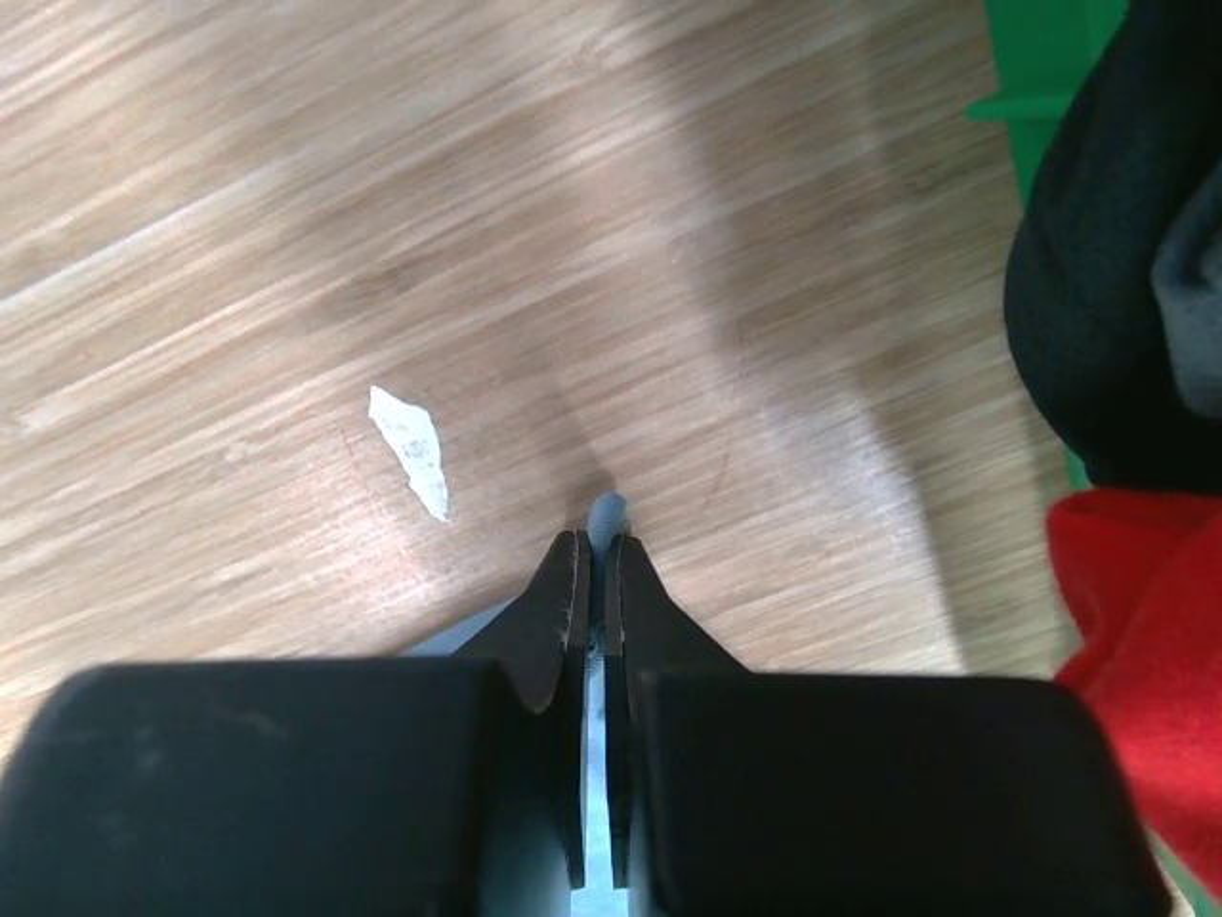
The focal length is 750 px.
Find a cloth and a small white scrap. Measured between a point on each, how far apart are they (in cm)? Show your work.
Cloth: pixel (1135, 554), depth ~ 7.4 cm
Small white scrap: pixel (405, 425), depth ~ 14.1 cm
Gap in the image plane ~ 9.3 cm
Depth gap = 14.1 - 7.4 = 6.7 cm
Straight-line distance = sqrt(gap in the image plane**2 + depth gap**2) = sqrt(9.3**2 + 6.7**2) = 11.5 cm
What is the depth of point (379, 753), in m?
0.032
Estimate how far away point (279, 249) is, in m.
0.128
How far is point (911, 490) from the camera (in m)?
0.147
